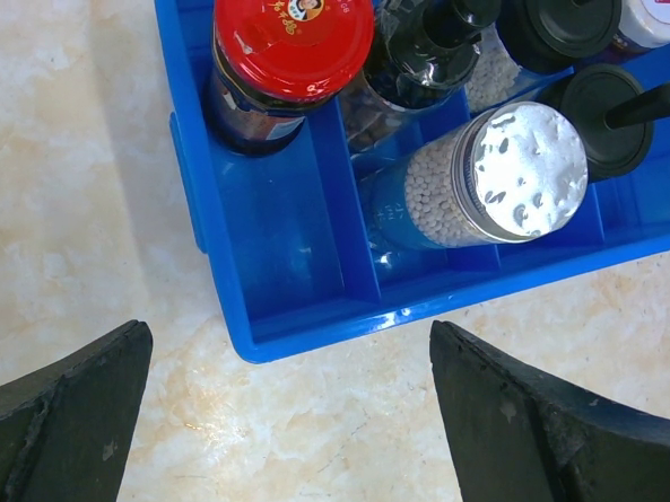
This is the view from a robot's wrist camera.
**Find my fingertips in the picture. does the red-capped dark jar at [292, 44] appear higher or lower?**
Higher

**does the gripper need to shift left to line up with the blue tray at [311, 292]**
No

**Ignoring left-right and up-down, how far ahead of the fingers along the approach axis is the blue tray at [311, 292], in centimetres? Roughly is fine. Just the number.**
13

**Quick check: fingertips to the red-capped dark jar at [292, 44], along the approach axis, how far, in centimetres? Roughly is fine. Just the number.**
11

